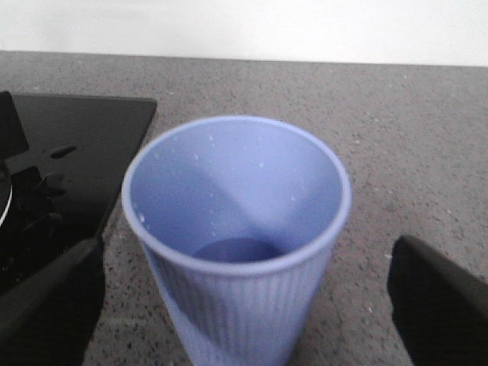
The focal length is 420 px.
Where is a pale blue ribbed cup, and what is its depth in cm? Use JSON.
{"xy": [237, 240], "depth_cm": 21.7}
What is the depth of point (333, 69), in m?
0.46
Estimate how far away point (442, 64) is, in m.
0.48
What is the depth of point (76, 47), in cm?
46.1
